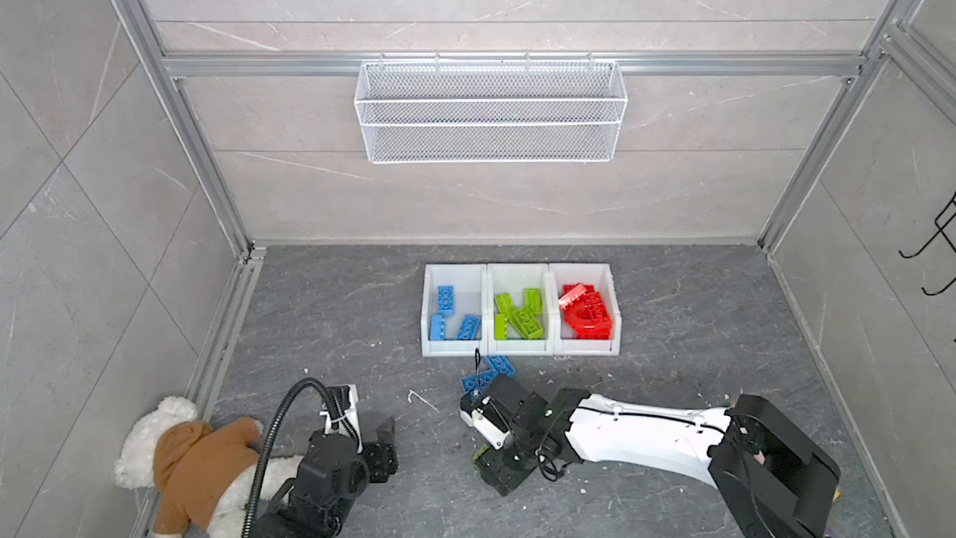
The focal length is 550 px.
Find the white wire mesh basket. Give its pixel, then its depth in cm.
(549, 118), 90.0 cm
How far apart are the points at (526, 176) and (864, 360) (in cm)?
70.8
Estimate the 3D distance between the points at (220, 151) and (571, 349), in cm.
78.5
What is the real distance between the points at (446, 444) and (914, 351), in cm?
76.3
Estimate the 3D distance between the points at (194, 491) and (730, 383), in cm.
91.0
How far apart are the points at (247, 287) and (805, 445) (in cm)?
105.9
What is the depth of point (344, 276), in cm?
117.4
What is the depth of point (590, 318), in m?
1.05
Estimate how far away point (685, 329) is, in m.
1.09
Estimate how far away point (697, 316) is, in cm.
111.4
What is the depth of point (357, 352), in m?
1.05
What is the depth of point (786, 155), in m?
1.10
